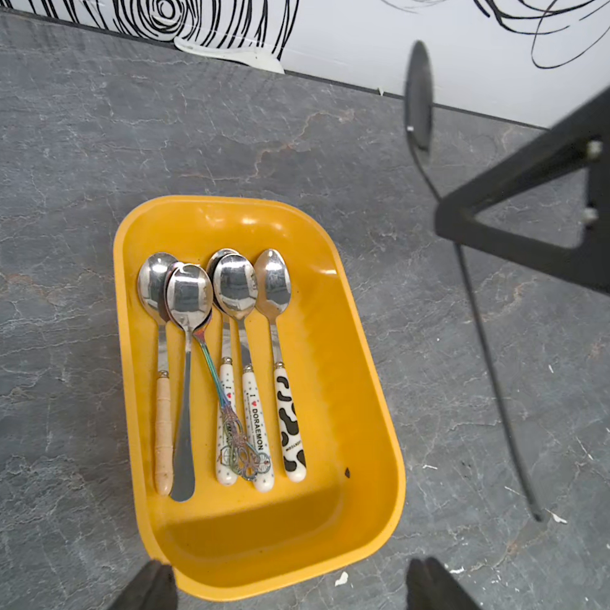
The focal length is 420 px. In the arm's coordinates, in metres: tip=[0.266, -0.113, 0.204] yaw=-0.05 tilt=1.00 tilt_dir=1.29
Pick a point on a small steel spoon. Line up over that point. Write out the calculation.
Small steel spoon: at (189, 286)
Going straight down, the gripper lands at: (198, 577)
Offset right in the image ≈ -0.021 m
Offset up in the image ≈ 0.185 m
Image right, in the arm's axes = (cos(yaw), sin(yaw)) = (cos(-0.05), sin(-0.05)) = (0.999, -0.050)
Image up, in the arm's axes = (-sin(yaw), cos(yaw)) = (0.050, 0.999)
Move = offset right × image right + offset up × image up = -0.021 × (0.999, -0.050) + 0.185 × (0.050, 0.999) = (-0.012, 0.186) m
Goal = tip + move = (0.266, -0.113) + (-0.012, 0.186) = (0.254, 0.073) m
Distance to move = √((-0.012)² + 0.186²) = 0.186 m
Already lined up (within 0.02 m)? 0.186 ≥ 0.02, so no
